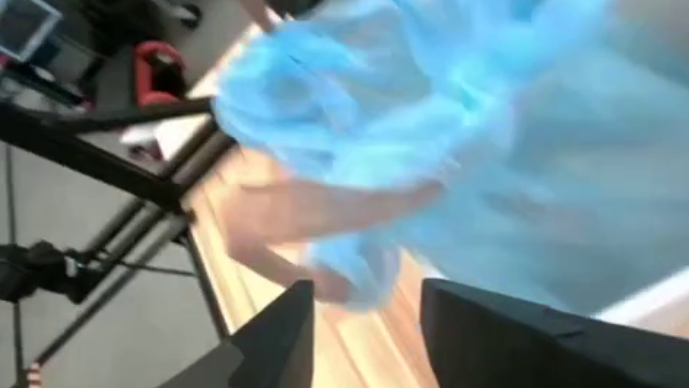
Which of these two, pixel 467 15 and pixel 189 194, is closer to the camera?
pixel 467 15

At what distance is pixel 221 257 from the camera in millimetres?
671

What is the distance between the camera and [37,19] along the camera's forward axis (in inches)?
82.33

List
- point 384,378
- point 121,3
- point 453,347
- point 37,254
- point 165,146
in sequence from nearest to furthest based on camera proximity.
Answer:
point 453,347
point 384,378
point 37,254
point 165,146
point 121,3

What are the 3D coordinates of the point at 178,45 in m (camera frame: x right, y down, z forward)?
(-0.868, -0.773, 2.452)

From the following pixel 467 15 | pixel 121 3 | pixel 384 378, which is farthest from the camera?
pixel 121 3

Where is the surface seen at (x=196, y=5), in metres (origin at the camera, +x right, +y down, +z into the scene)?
(-0.790, -1.002, 2.504)

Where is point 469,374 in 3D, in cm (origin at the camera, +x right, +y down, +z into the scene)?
(1.9, 2.8, 7.4)

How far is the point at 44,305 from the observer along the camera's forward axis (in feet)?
7.976

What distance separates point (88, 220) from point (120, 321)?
722 millimetres

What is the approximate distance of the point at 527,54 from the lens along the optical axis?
17.8cm

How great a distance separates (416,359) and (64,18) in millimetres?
2437

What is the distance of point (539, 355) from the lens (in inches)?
2.49

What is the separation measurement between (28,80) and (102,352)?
4.580 ft

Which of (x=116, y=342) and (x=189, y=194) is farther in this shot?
(x=116, y=342)

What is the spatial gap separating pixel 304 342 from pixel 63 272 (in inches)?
32.73

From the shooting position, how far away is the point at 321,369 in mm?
524

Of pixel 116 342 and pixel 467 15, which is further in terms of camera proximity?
pixel 116 342

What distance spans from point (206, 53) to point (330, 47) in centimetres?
229.5

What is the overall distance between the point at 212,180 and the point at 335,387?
1.269ft

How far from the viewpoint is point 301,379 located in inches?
3.26

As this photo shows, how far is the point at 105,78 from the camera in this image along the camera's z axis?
2.159 m

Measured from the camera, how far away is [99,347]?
203.4 cm
